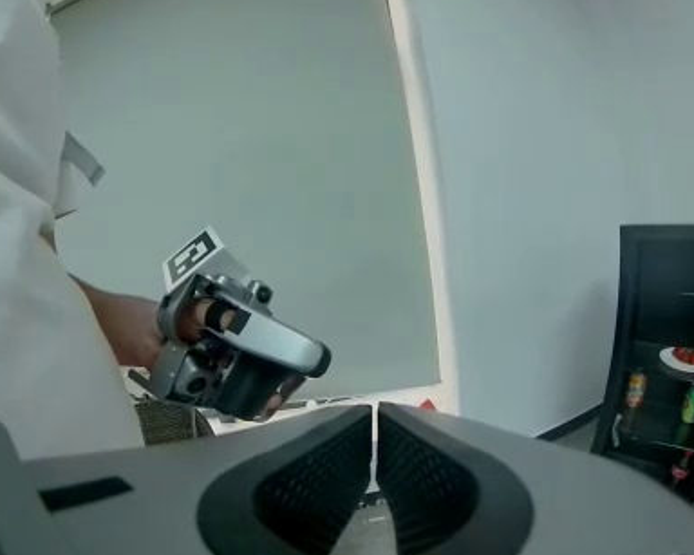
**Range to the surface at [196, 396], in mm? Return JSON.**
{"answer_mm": 222}

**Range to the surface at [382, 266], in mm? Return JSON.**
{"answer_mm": 939}

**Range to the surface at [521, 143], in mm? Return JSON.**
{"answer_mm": 798}

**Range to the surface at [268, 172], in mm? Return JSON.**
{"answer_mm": 873}

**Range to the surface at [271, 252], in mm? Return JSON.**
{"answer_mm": 912}

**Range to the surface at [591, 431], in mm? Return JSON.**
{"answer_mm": 933}

